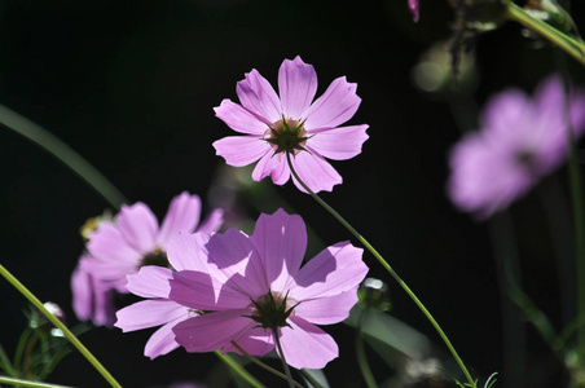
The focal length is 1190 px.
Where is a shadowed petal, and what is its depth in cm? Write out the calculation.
Location: (297, 87)
Edge pixels: (294, 119), (298, 57)
Apparent size = sqrt((298 - 294)^2 + (119 - 57)^2) = 62 px
True size: about 2.6 cm
Distance from the camera = focal length * true size / apparent size = 1190 * 2.6 / 62 = 49.9 cm
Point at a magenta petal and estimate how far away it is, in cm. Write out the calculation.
Location: (212, 330)
Edge pixels: (175, 339), (251, 320)
Apparent size = sqrt((251 - 175)^2 + (339 - 320)^2) = 78 px
True size: about 3.0 cm
Distance from the camera = focal length * true size / apparent size = 1190 * 3.0 / 78 = 45.8 cm
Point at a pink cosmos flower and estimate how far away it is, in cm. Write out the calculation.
Location: (264, 292)
Edge pixels: (171, 290), (355, 292)
Apparent size = sqrt((355 - 171)^2 + (292 - 290)^2) = 184 px
True size: about 7.3 cm
Distance from the camera = focal length * true size / apparent size = 1190 * 7.3 / 184 = 47.2 cm
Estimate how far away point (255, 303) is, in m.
0.48
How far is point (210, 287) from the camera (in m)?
0.46
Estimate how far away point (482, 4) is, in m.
0.50
